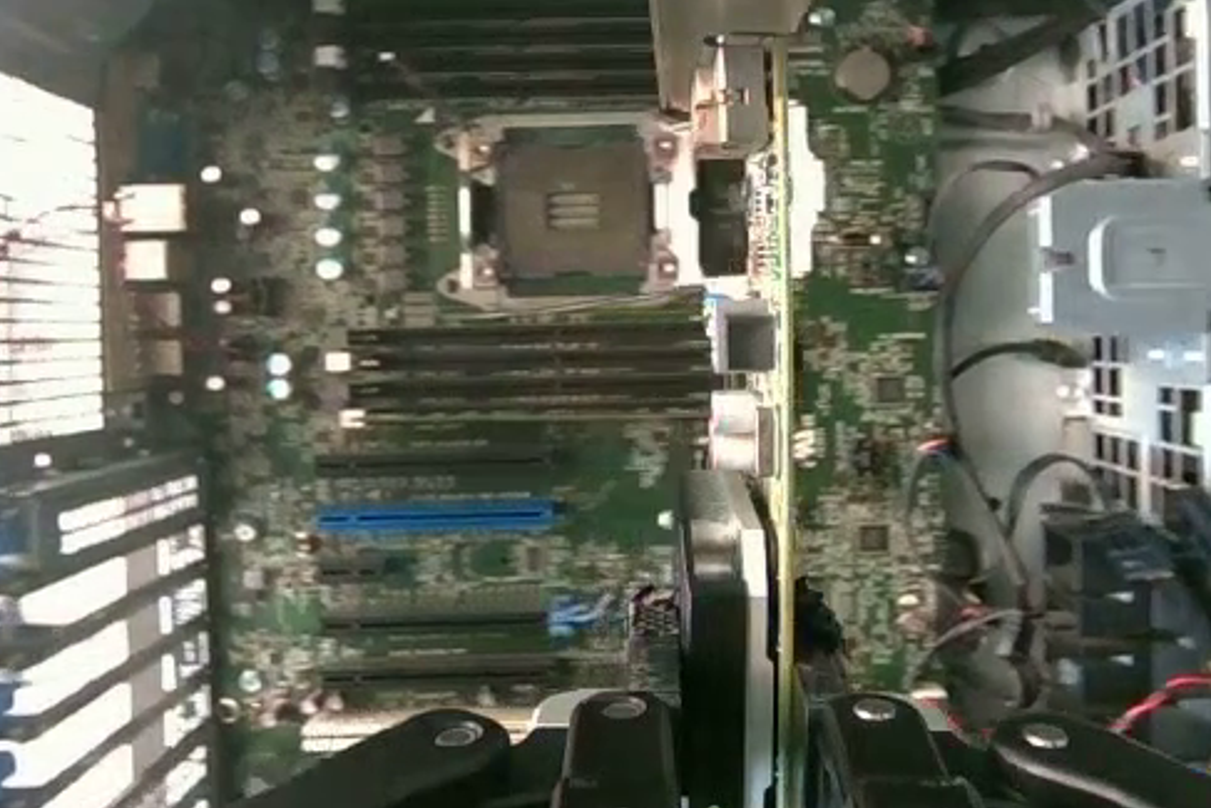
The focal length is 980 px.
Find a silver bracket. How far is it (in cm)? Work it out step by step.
Location: (1140, 257)
Endpoints: (1169, 180), (1169, 334)
Size in pixels = 334 - 180 = 154 px
Real size ≈ 4.9 cm
Depth = focal length × real size / size in pixels = 980 × 4.9 / 154 = 31.2 cm
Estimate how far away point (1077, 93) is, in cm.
39.9
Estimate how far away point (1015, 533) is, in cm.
38.7
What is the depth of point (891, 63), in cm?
38.2
